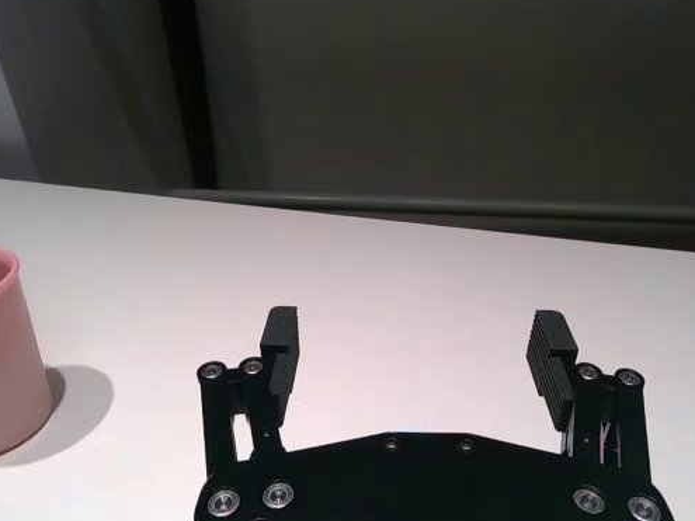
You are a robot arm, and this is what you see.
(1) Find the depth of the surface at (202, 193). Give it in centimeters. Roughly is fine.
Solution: about 81 cm
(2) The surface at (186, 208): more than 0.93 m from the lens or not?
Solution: no
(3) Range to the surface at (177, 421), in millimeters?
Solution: about 286 mm
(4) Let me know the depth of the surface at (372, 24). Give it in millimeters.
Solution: about 827 mm
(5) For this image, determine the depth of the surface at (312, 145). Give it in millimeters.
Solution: about 944 mm
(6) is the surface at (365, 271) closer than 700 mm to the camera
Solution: yes
